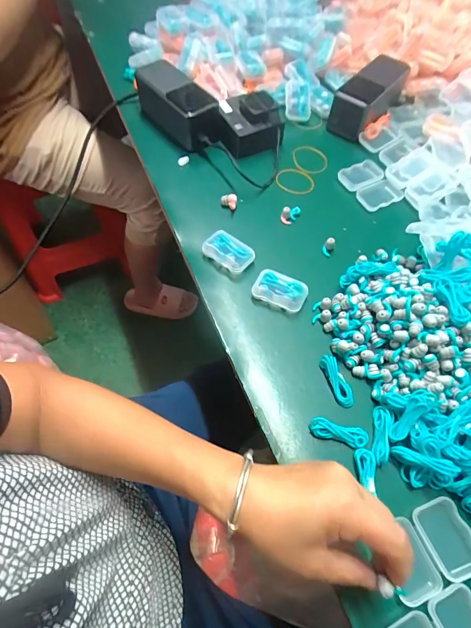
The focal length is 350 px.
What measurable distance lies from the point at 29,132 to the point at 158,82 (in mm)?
444

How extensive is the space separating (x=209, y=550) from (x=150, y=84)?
2.114 feet

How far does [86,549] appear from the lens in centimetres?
24.3

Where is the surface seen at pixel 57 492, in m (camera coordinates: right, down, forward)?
(-0.138, 0.140, 0.253)

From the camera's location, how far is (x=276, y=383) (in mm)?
334

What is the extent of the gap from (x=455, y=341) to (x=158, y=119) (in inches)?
18.81

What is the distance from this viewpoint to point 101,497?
28.5cm

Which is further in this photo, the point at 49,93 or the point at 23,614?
the point at 49,93

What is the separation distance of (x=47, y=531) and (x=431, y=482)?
0.305 m

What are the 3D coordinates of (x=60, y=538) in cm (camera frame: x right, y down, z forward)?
(-12.5, 16.1, 22.9)

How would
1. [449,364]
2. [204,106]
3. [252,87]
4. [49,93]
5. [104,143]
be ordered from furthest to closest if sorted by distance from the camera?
[104,143], [49,93], [252,87], [204,106], [449,364]

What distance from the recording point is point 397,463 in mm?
293

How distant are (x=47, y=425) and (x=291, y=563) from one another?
201 millimetres

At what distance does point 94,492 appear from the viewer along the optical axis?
28.2 centimetres

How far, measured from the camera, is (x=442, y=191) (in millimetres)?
451

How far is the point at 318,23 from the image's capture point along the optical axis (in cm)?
58.7

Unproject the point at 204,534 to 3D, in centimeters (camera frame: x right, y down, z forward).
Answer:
(-4.4, 31.4, 45.5)

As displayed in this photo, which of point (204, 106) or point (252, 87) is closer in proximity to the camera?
point (204, 106)

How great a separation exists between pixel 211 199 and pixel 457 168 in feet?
1.022

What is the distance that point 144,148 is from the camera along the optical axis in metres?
0.546

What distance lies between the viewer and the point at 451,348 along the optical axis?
314mm

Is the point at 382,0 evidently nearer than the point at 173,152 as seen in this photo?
No

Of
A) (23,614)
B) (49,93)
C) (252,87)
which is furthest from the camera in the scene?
(49,93)
